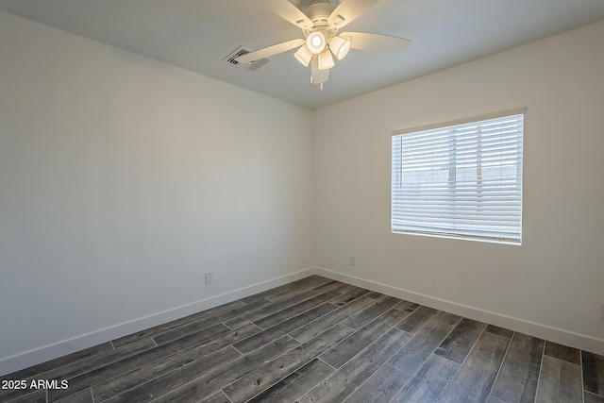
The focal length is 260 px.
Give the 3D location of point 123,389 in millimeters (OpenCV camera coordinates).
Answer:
(-1178, 1237, 1715)

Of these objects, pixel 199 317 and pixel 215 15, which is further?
pixel 199 317

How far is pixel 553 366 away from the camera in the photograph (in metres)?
1.90

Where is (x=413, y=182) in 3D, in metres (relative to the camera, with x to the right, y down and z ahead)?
(1.33, -0.22, 3.10)

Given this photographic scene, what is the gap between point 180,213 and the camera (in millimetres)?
2732

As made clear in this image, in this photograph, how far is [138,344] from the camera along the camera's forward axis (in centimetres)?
224

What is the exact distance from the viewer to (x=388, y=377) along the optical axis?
5.98ft

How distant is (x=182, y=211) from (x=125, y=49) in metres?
1.57

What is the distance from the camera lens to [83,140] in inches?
85.5

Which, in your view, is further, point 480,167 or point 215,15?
point 480,167

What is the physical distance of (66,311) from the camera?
210 cm

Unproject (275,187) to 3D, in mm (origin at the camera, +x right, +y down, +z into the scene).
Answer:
(-374, -197, 3617)

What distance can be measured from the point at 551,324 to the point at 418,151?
1983mm

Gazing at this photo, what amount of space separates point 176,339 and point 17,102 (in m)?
2.22

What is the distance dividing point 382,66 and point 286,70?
983 millimetres

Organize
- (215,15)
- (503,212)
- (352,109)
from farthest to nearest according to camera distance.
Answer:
(352,109), (503,212), (215,15)

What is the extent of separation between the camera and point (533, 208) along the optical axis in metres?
2.29

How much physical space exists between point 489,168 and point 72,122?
12.3 feet

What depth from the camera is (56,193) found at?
81.4 inches

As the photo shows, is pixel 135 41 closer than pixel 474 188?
Yes

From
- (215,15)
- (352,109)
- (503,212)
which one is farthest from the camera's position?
(352,109)

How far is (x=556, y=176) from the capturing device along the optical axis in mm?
2188

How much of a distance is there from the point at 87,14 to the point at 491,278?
13.2 ft
